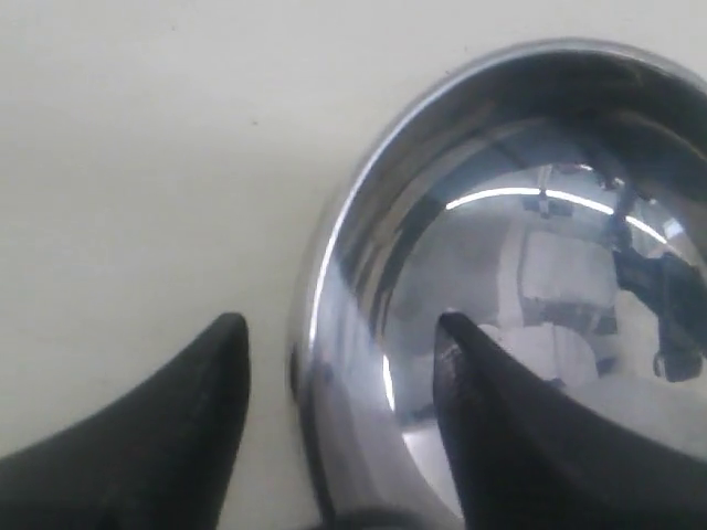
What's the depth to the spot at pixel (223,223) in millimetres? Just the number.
164
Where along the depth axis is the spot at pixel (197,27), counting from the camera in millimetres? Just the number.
172
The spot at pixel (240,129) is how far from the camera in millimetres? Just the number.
170
